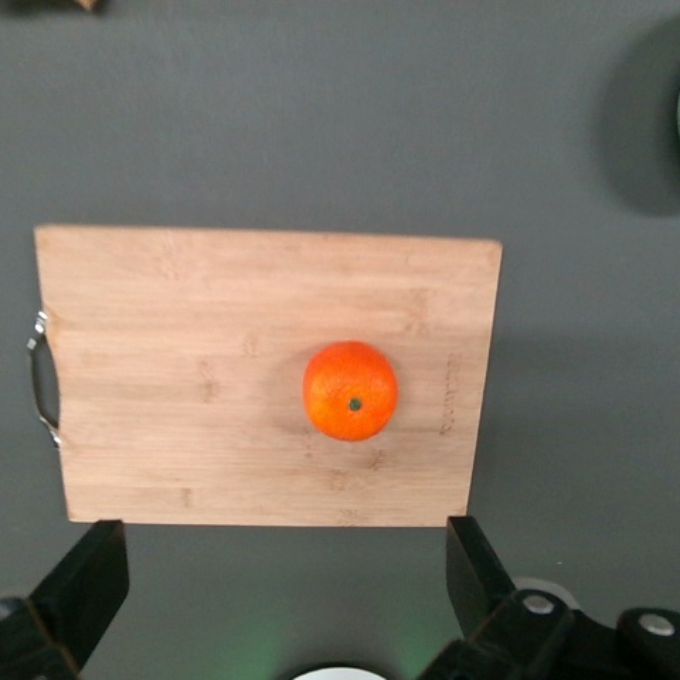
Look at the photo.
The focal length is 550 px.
Determine the physical width of the wooden cutting board. [inches] Roughly is fine.

13 inches, roughly.

